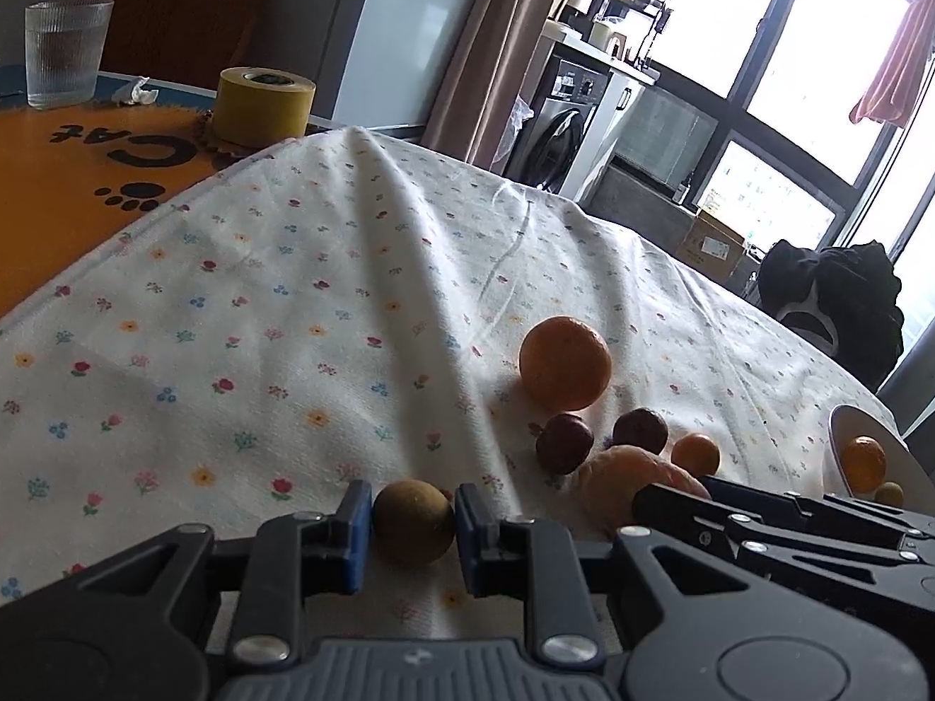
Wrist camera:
3 cm wide hole, the small orange fruit located at column 564, row 356 pass or not
Format: JSON

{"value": false}

Compare the depth of the small orange fruit located at column 564, row 356 and the yellow tape roll; which is closer to the camera? Format: JSON

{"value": "small orange fruit"}

closest to cam between the small brown round fruit located at column 411, row 516 and the white bowl? Format: JSON

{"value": "small brown round fruit"}

